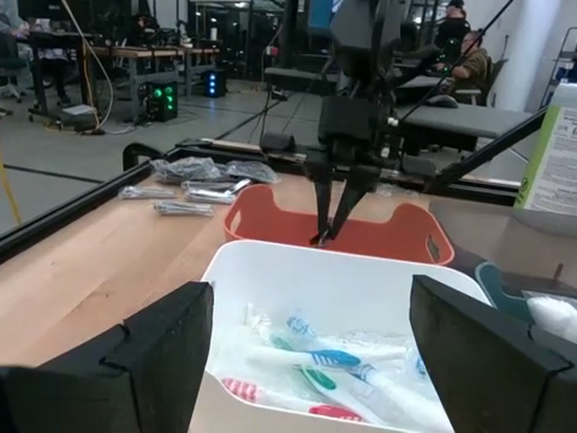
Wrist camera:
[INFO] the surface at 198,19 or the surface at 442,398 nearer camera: The surface at 442,398.
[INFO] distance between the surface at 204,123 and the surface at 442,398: 380.8 centimetres.
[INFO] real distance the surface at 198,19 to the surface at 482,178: 432.6 centimetres.
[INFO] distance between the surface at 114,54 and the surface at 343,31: 374.0 centimetres.
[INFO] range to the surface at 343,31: 34.7 centimetres.
